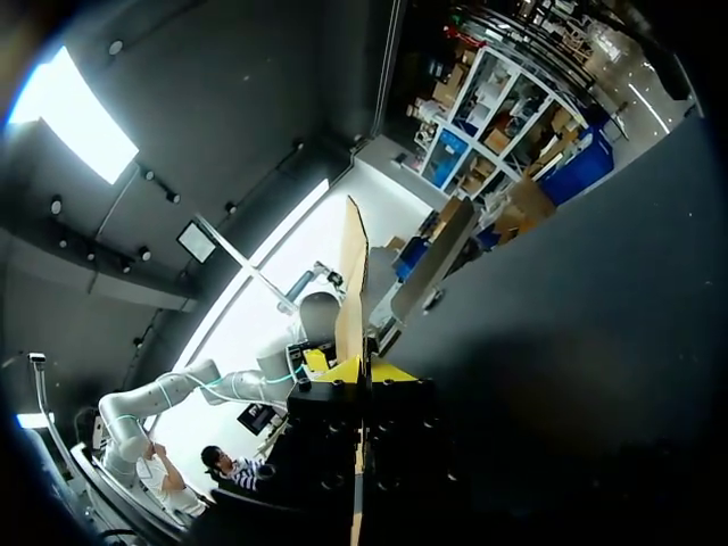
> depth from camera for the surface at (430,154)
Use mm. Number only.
2879
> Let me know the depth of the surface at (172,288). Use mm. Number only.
2614
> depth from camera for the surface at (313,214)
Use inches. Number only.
144.6
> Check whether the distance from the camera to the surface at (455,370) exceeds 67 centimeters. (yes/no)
no
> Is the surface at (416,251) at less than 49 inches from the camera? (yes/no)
no
